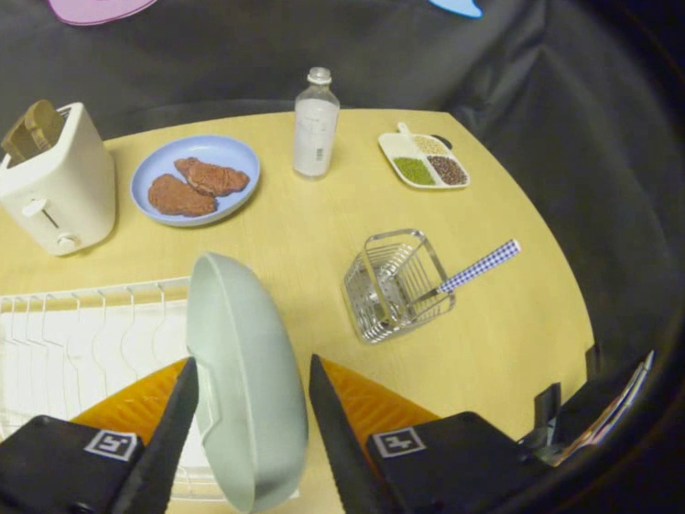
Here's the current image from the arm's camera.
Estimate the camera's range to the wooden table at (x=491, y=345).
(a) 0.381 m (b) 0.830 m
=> (a)
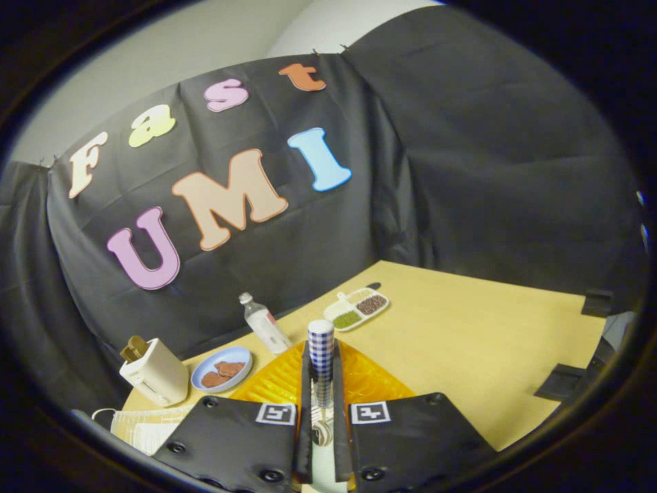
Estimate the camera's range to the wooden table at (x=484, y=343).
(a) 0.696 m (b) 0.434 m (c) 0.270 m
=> (c)
